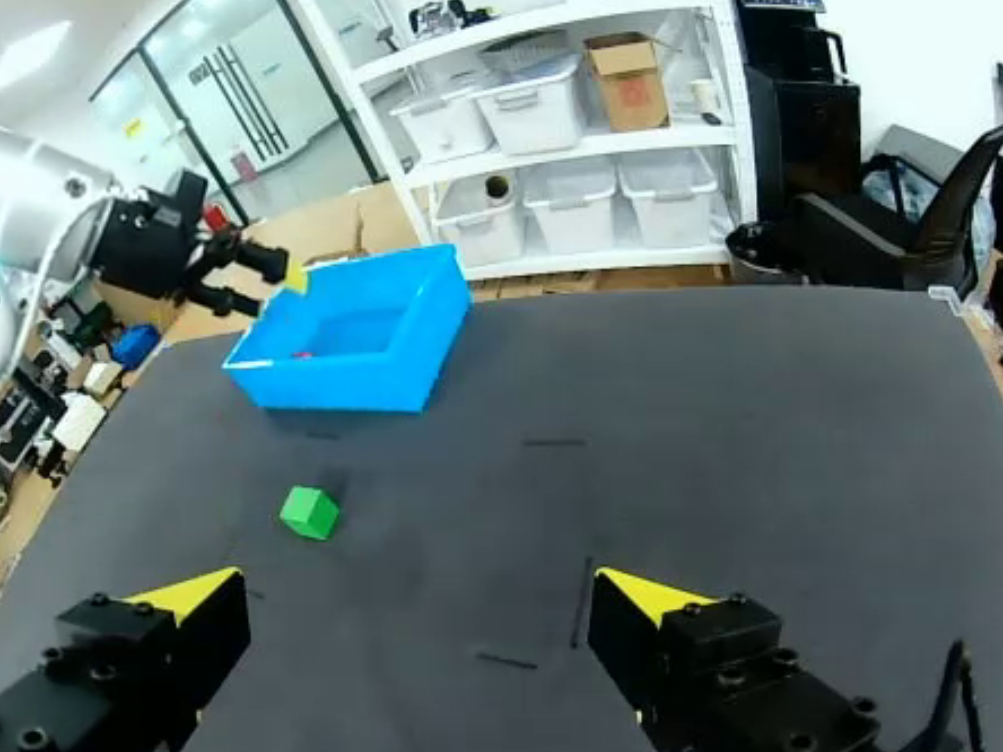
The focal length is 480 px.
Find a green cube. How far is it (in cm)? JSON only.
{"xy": [310, 513], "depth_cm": 34.7}
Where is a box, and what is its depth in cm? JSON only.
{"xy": [358, 330], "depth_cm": 54.9}
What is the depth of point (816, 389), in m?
0.27
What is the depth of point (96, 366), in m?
2.81
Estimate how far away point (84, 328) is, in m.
3.05
